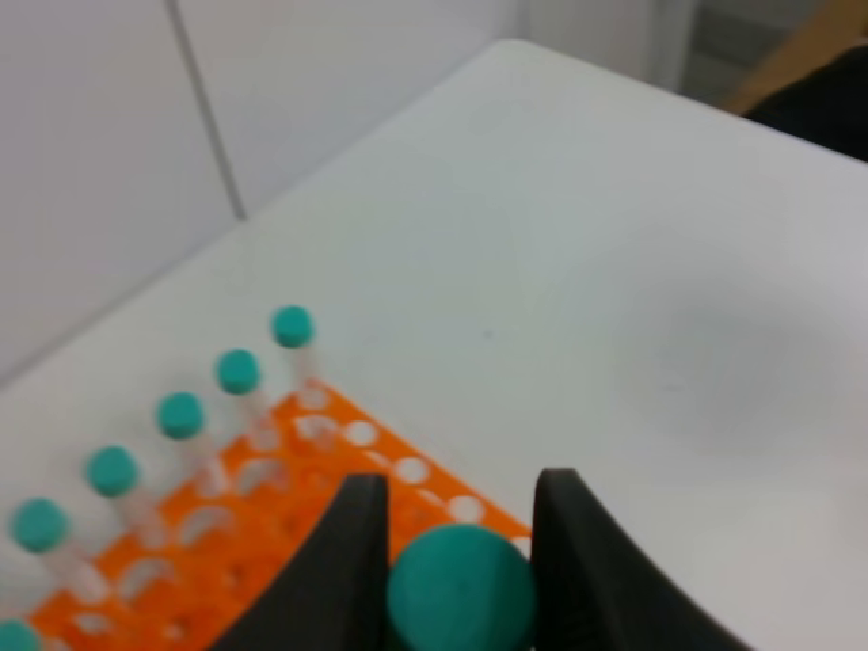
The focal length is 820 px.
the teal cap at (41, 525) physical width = 2.3 centimetres
